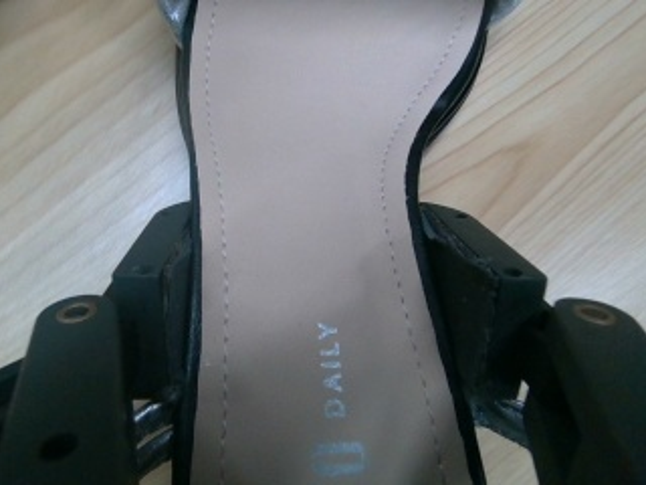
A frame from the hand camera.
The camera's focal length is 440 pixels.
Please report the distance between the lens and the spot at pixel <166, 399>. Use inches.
About 3.0 inches.
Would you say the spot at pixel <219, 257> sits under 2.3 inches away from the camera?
No
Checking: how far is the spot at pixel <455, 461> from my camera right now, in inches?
It's about 3.1 inches away.
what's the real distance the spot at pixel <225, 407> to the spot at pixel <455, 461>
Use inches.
Roughly 1.6 inches in a straight line.
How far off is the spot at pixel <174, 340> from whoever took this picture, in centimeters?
I'd estimate 7.7 centimeters.
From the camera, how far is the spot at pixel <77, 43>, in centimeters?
About 11.9 centimeters.
